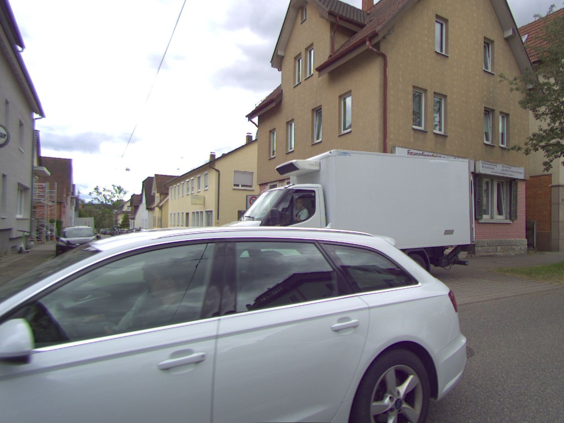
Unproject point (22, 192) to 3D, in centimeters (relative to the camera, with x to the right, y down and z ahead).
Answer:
(-1604, -114, 2220)

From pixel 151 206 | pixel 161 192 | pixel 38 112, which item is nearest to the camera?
pixel 38 112

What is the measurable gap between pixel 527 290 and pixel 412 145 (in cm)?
632

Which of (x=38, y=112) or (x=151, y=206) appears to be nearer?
(x=38, y=112)

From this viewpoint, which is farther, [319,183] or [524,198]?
[524,198]

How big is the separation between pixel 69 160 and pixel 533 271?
74081mm

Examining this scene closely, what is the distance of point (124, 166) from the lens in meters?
30.5

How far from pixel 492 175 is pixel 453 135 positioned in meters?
3.14

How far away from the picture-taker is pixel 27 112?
21572 millimetres

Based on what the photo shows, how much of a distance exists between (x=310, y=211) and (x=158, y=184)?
48.0 metres

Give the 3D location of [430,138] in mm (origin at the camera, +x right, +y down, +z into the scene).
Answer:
(5633, -2656, 12923)

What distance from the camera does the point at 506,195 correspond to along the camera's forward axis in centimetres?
1540

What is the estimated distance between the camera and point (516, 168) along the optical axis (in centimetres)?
1527

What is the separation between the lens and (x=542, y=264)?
1172cm

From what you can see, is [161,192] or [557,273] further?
[161,192]

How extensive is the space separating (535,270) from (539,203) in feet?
34.7

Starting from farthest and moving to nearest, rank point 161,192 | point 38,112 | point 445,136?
1. point 161,192
2. point 38,112
3. point 445,136

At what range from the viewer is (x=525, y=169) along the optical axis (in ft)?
52.6

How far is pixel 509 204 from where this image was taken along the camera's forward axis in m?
15.4

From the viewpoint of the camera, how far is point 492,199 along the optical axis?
1486cm

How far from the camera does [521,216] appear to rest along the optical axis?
16036 millimetres

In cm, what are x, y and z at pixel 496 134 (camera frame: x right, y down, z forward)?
(960, -332, 1513)

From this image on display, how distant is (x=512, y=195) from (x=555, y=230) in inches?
183
